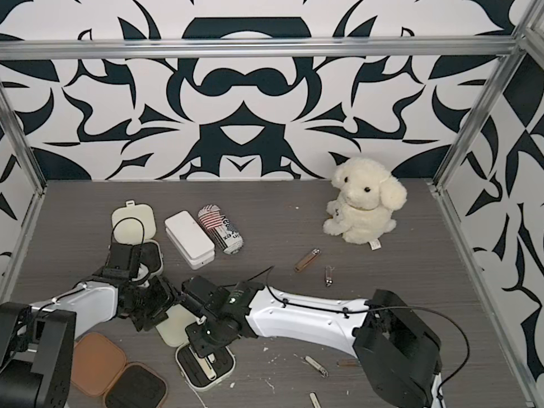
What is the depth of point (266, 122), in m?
1.13
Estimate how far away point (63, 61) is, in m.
0.98
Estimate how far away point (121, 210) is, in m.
1.12
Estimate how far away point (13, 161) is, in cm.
115.7
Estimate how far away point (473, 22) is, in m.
0.92
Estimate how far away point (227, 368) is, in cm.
88.0
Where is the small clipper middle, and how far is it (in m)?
(323, 371), 0.878 m
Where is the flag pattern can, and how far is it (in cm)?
(211, 217), 109.8 cm
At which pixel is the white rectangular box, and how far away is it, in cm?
(181, 227), 106.7 cm
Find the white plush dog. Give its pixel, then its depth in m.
(367, 196), 0.961 m
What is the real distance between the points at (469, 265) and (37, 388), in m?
1.06
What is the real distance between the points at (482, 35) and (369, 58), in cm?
23.8
